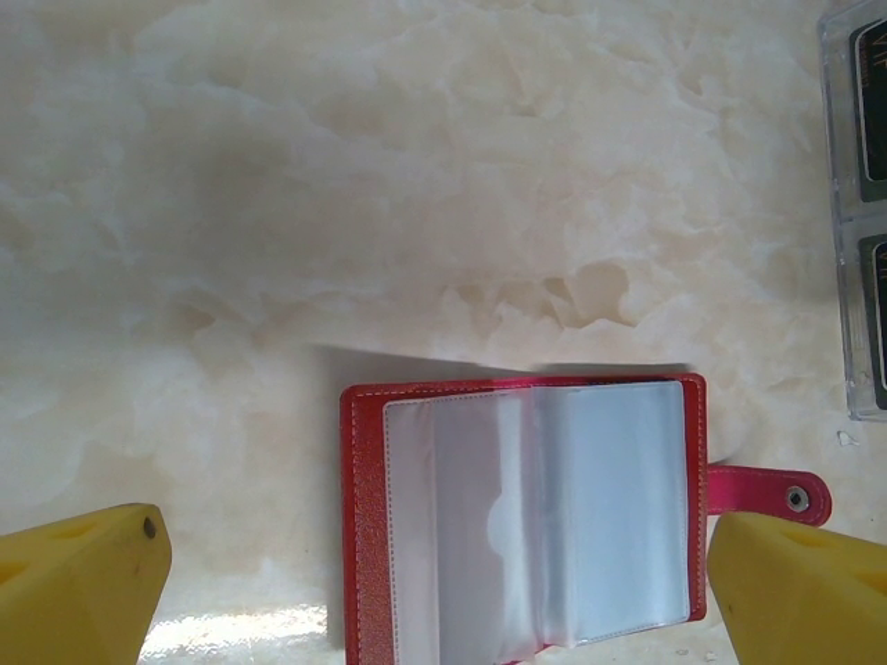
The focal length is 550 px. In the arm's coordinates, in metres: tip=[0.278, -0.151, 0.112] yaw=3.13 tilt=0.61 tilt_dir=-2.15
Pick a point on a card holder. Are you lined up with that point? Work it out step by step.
Card holder: pixel (534, 520)
Going straight down, the gripper lands at: (340, 454)
Offset right in the picture ≈ 0.073 m
Offset up in the picture ≈ -0.029 m
Picture right, in the arm's axes = (cos(yaw), sin(yaw)) = (cos(3.13), sin(3.13)) = (-1.000, 0.012)
Picture up, in the arm's axes = (-sin(yaw), cos(yaw)) = (-0.012, -1.000)
Move = offset right · picture right + offset up · picture up = 0.073 · (-1.000, 0.012) + (-0.029) · (-0.012, -1.000) = (-0.073, 0.030) m
Goal = tip + move = (0.278, -0.151) + (-0.073, 0.030) = (0.205, -0.121) m
Distance to move = √((-0.073)² + 0.030²) = 0.079 m
Lined up (within 0.02 m)? 0.079 ≥ 0.02, so no
